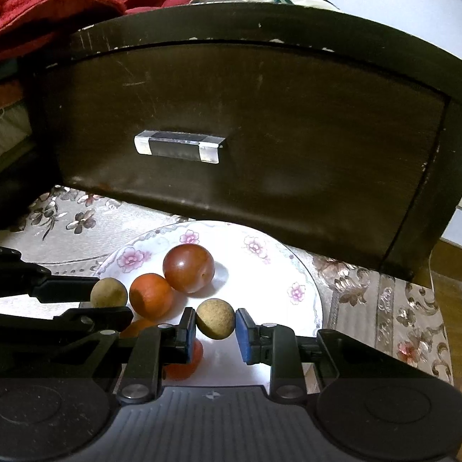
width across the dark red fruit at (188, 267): 1.6 inches
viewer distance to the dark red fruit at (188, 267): 7.8 inches
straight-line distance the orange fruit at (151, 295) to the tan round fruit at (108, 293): 1.4 inches
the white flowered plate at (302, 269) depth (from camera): 7.9 inches
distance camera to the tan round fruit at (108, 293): 6.4 inches
